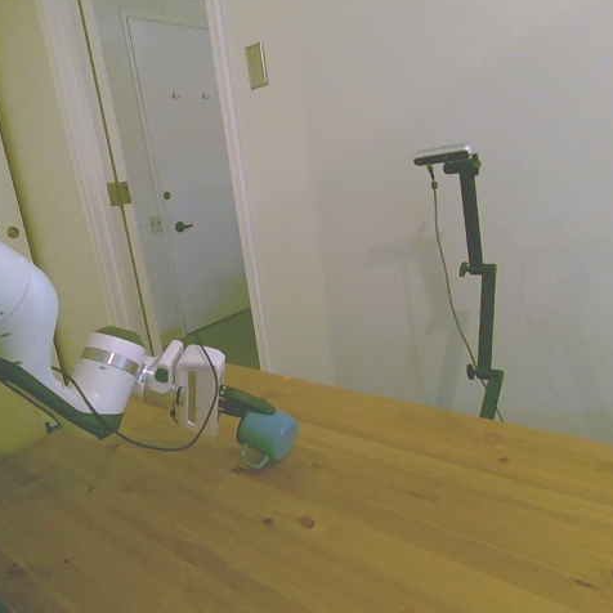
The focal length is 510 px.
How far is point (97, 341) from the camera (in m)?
0.800
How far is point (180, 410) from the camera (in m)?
0.917
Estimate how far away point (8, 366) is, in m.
0.629
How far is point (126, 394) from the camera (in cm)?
80.3
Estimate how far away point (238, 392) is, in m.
0.888
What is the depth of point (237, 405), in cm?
88.5
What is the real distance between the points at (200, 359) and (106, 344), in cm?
14.9
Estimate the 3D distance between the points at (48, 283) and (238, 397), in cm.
37.3
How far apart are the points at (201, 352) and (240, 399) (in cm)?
11.1
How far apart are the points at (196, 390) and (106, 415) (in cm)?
16.1
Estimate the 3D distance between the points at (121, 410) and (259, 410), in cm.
23.0
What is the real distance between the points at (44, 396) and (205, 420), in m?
0.314
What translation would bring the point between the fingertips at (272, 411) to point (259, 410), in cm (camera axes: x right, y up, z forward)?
-2.2, 0.5, -1.1
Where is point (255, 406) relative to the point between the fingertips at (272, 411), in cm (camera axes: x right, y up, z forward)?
-2.9, 1.2, -1.5
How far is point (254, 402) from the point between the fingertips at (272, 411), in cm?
3.7
